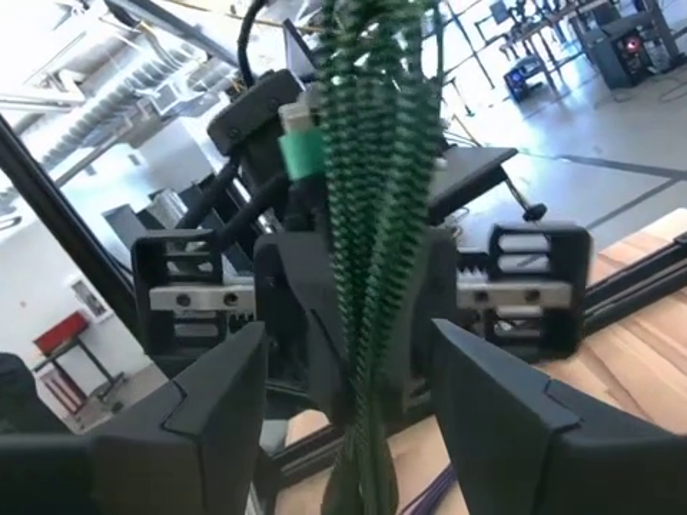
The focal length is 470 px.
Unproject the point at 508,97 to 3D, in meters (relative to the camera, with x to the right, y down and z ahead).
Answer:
(1.834, -1.784, 5.338)

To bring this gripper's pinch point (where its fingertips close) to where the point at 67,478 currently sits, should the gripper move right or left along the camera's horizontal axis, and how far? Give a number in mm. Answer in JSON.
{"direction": "left", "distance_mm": 23}

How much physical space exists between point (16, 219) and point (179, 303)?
5.469 metres

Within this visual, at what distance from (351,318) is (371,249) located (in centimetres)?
1.9

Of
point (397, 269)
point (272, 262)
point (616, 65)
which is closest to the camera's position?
point (397, 269)

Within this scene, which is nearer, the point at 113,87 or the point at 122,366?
the point at 113,87

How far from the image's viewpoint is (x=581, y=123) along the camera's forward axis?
4340 millimetres

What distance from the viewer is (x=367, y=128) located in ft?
0.324

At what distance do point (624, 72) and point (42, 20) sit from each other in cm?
480.9

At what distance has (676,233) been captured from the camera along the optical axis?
71.8cm

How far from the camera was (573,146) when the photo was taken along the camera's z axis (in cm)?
398.3

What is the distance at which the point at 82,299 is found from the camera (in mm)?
4822

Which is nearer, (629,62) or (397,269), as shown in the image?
(397,269)

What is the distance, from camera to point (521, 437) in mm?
70

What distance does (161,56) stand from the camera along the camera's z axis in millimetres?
4083

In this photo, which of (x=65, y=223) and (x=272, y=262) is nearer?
(x=272, y=262)

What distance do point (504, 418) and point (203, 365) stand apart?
0.050 m

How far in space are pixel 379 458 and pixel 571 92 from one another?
20.223 ft

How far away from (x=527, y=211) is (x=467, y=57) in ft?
14.753

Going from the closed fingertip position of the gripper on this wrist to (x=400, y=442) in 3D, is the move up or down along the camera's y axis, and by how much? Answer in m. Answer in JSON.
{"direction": "down", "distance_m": 0.240}

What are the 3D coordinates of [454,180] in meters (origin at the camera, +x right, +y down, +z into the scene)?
(0.267, -0.186, 1.156)

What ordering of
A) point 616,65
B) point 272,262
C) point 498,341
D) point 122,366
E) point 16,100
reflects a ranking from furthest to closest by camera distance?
point 122,366, point 616,65, point 16,100, point 498,341, point 272,262

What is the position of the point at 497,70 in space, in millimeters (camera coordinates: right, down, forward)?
(1687, -2064, 5266)

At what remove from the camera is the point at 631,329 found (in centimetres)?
60.2

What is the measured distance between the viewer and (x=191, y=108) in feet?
17.011

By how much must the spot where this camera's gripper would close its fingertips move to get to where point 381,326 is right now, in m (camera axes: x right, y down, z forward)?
(0.007, -0.003, 0.002)

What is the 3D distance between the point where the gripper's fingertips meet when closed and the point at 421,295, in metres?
0.069
